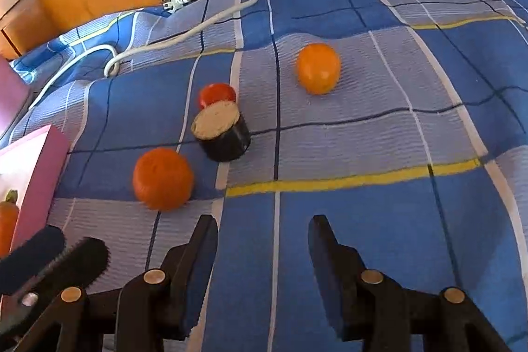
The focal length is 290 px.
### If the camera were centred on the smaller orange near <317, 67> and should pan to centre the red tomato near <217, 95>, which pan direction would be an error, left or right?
right

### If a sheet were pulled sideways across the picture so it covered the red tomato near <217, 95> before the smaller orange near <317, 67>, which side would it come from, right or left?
left

